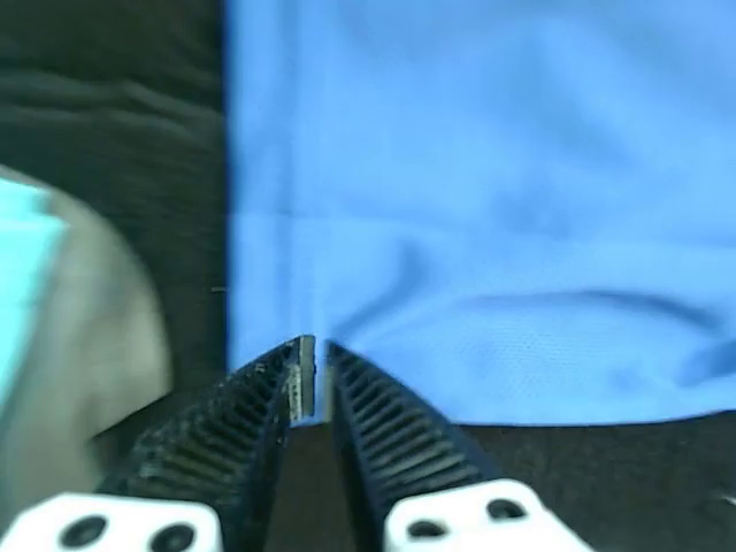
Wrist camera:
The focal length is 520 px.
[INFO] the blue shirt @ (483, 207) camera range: 5.3 inches
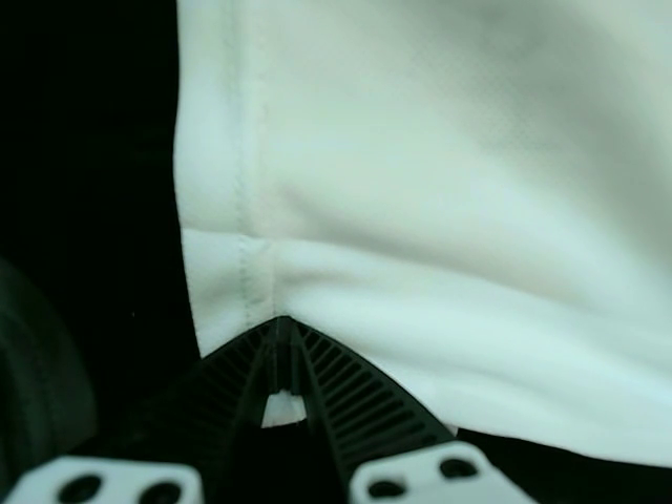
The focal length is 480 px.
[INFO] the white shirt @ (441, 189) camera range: 5.4 inches
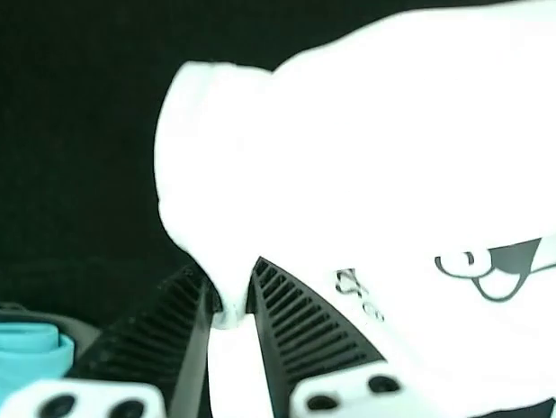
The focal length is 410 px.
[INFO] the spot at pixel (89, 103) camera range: 5.9 inches
